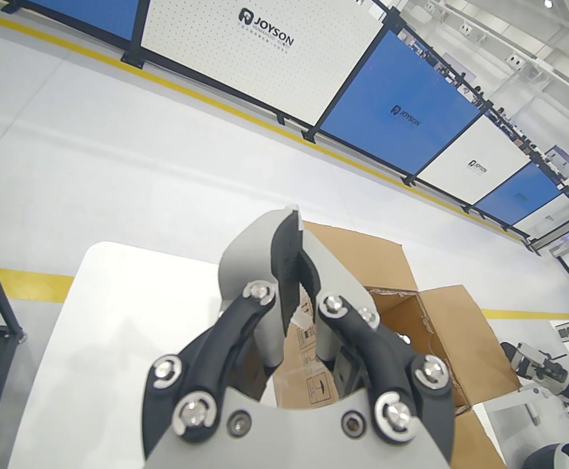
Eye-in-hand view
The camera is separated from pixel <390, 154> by 2.77m.
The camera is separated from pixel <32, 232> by 0.99m.
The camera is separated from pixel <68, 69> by 1.58m.
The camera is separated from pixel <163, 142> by 1.60m.
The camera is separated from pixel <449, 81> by 2.21m.
